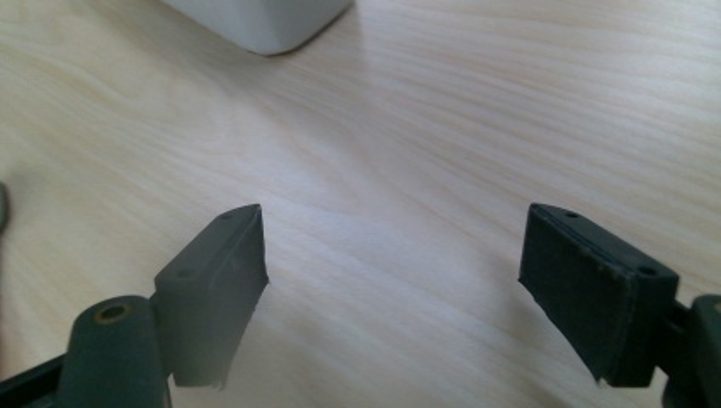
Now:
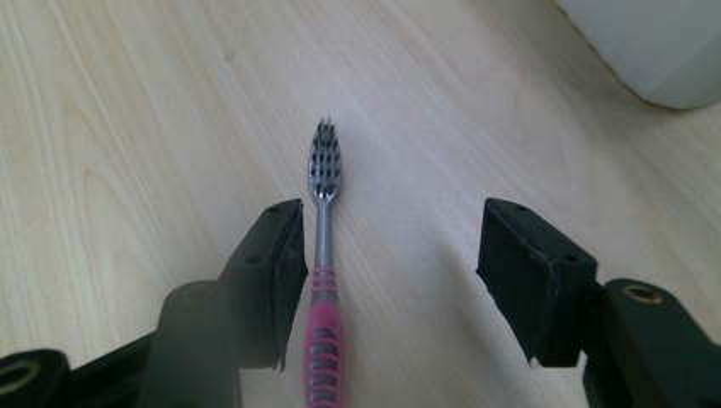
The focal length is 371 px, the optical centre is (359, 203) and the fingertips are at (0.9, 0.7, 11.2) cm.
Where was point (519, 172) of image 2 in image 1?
[176, 142]
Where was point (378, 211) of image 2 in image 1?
[50, 222]
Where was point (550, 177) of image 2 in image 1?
[202, 136]
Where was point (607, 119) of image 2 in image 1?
[241, 78]
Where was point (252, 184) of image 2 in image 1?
out of view
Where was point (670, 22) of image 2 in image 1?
out of view
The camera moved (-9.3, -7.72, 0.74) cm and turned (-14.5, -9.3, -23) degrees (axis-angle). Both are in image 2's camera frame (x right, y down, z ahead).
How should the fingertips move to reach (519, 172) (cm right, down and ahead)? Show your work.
Match in image 1: (176, 142)
Lens distortion: small
Corrected for the turn = (176, 142) rotated by (14.5, 9.3, 23) degrees = (289, -12)
Disparity in x = 289 - 519 = -230 px
Pixels from centre = 289 - 359 = -70 px
Depth = (focal length * move right - pixels from centre * move ahead) / disparity = (371 * (-9.3) - (-70) * 0.74) / (-230) = (-3450.3 - (-51.8)) / (-230) = -3398.5 / (-230) = 14.8 cm
Right of the camera = (x - centre x) * depth / focal length = (519 - 359) * 14.8 / 371 = 6.4 cm
Down from the camera = (y - centre y) * depth / focal length = (172 - 203) * 14.8 / 371 = -1.2 cm
From the fingertips = (right, down, depth) - fingertips = (6.4, -1.2, 14.8) - (0.9, 0.7, 11.2) = (5.5, -1.9, 3.6) cm
Between the fingers? no
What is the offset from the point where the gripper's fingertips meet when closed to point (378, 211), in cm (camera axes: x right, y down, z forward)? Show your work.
Match in image 1: (50, 222)
Lens distortion: small
Corrected for the turn = (50, 222) rotated by (14.5, 9.3, 23) degrees = (159, 27)
Disparity in x = 159 - 378 = -219 px
Pixels from centre = 159 - 359 = -200 px
Depth = (focal length * move right - pixels from centre * move ahead) / disparity = (371 * (-9.3) - (-200) * 0.74) / (-219) = (-3450.3 - (-148)) / (-219) = -3302.3 / (-219) = 15.1 cm
Right of the camera = (x - centre x) * depth / focal length = (378 - 359) * 15.1 / 371 = 0.8 cm
Down from the camera = (y - centre y) * depth / focal length = (211 - 203) * 15.1 / 371 = 0.3 cm
From the fingertips = (right, down, depth) - fingertips = (0.8, 0.3, 15.1) - (0.9, 0.7, 11.2) = (-0.1, -0.4, 3.9) cm
Between the fingers? no
